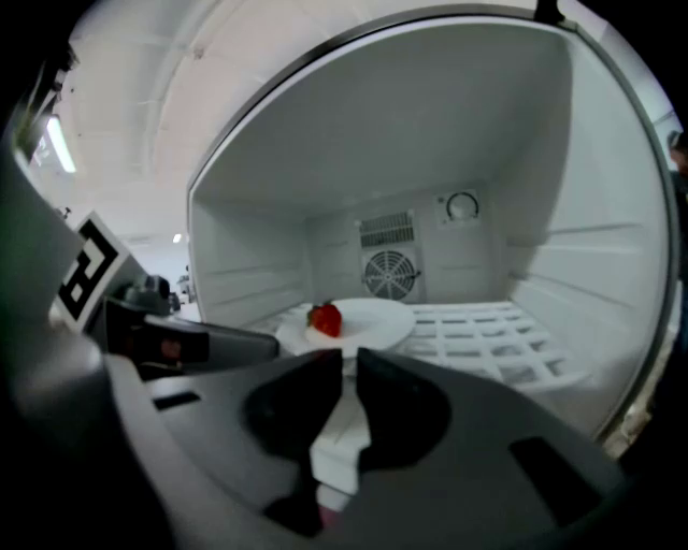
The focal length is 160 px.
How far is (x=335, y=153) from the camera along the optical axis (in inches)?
5.32

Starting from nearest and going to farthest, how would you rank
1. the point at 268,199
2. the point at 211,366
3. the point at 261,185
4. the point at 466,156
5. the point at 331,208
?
the point at 211,366 < the point at 466,156 < the point at 261,185 < the point at 268,199 < the point at 331,208

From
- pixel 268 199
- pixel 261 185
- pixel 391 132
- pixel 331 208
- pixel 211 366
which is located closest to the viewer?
pixel 211 366

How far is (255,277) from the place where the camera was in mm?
228

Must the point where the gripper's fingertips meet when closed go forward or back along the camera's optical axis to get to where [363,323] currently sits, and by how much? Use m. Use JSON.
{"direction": "forward", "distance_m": 0.074}

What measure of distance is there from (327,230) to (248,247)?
0.468 ft

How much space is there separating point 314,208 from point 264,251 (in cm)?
11.4

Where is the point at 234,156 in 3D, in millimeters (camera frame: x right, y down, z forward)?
(-100, -103, 110)

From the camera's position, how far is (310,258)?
328 mm

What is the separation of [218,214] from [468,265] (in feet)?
1.17

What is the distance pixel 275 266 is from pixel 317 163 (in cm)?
18.0

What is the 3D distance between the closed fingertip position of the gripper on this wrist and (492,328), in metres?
0.15

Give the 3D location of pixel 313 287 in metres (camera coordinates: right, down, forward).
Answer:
(-0.070, 0.034, 0.333)

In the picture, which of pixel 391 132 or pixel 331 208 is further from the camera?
pixel 331 208

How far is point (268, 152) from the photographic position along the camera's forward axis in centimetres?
11.7

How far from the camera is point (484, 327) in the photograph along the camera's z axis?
0.408 ft

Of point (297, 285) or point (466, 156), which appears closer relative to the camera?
point (466, 156)

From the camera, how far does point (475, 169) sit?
5.86 inches

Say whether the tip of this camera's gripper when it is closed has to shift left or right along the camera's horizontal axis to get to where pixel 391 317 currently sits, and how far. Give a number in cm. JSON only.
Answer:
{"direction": "right", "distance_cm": 6.0}

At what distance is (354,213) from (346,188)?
59 mm

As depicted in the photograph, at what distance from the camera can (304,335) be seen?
159 mm

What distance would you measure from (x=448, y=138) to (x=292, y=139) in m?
0.14

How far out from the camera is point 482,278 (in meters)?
0.19

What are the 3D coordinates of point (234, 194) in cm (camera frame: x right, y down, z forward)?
(-14.6, -10.0, 17.5)

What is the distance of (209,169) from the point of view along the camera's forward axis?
0.377 ft

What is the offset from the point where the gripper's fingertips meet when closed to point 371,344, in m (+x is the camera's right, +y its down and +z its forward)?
(0.030, 0.015, 0.034)

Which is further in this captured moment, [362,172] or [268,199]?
[268,199]
